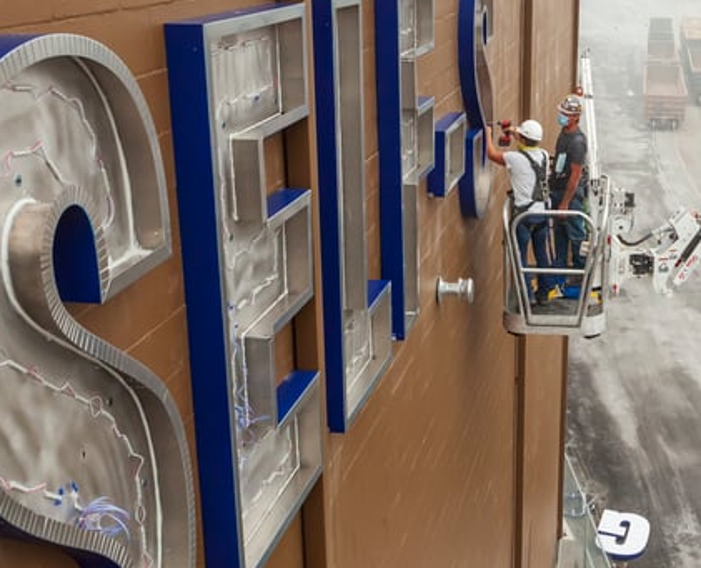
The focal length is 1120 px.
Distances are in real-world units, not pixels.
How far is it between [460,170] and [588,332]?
221 centimetres

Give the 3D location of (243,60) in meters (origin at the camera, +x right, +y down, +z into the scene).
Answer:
(-0.34, -0.71, 3.57)

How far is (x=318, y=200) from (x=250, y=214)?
1120mm

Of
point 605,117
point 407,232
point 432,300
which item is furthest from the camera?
point 605,117

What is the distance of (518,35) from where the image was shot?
1055cm

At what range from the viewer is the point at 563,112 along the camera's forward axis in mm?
9268

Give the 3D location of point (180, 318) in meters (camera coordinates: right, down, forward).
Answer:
(-0.50, 0.10, 3.30)

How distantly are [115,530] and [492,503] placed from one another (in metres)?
7.74

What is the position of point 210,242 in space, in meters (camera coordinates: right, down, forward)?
(-0.41, -0.12, 3.25)

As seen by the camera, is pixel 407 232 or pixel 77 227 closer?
pixel 77 227

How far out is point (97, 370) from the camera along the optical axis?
8.61ft

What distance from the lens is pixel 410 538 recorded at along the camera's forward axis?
661 cm

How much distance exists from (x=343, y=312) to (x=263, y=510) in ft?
3.88

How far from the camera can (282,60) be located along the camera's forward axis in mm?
3938

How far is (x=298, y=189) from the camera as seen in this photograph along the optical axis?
4.21 meters

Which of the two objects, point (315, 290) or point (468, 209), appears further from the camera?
point (468, 209)

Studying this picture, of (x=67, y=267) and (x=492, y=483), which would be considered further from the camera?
(x=492, y=483)

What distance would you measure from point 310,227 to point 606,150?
35.5 m

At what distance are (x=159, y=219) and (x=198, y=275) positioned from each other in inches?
17.5

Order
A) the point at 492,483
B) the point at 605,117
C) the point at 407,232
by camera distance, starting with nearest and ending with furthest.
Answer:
the point at 407,232
the point at 492,483
the point at 605,117

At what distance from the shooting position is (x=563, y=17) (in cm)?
1494

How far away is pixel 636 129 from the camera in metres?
38.3

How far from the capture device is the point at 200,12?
3372mm
